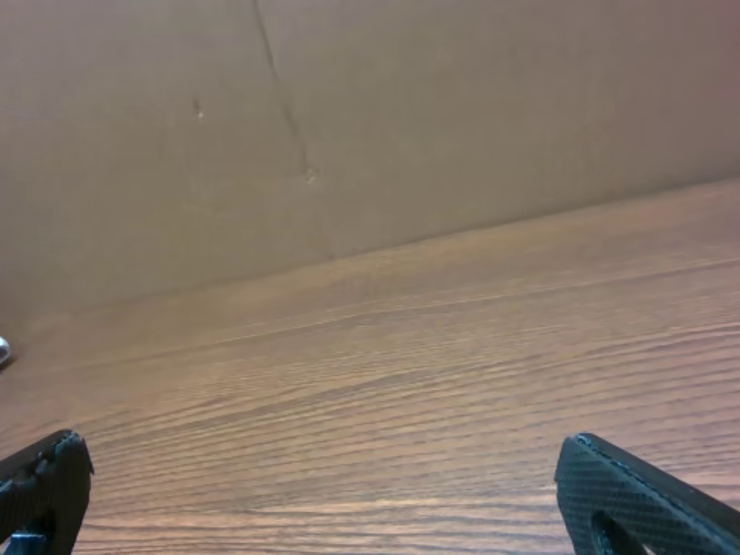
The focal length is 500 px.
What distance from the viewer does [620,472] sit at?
0.08 meters

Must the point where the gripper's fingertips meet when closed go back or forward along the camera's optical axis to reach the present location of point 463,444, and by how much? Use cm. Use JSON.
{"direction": "forward", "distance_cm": 23.8}

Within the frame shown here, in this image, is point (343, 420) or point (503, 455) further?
point (343, 420)

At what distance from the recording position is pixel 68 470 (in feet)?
0.27

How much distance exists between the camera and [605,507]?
0.273 ft

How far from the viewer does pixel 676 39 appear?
0.52m

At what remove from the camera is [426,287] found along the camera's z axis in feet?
1.74

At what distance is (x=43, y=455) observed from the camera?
0.08 meters

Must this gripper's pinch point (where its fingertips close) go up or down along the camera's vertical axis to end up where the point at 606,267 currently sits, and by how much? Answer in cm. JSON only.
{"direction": "up", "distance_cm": 4.4}

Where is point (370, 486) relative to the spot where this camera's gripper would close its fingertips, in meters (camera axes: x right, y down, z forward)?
(0.009, 0.098, 0.224)

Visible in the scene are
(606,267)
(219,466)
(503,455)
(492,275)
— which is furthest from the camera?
(492,275)

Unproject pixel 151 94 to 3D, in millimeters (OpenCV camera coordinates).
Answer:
(-249, -208, 545)

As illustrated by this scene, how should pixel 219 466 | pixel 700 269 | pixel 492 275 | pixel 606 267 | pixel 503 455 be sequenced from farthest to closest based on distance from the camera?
pixel 492 275 > pixel 606 267 > pixel 700 269 > pixel 219 466 > pixel 503 455

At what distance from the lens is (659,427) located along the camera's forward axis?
31.1 centimetres

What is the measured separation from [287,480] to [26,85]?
0.54 m

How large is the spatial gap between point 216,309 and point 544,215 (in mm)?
412

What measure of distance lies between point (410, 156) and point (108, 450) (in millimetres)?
431

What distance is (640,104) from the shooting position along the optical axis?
551 mm

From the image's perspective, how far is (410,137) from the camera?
0.57 metres

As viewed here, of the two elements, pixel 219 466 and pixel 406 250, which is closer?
pixel 219 466

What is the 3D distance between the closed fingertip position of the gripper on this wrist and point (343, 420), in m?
0.29

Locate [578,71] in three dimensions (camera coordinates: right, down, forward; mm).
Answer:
(214, -213, 535)

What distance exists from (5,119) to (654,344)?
711mm

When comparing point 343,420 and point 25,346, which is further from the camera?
point 25,346

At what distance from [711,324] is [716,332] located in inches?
0.42

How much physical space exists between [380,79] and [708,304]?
36.4 cm

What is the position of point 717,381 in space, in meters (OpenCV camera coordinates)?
(0.216, 0.065, 0.332)
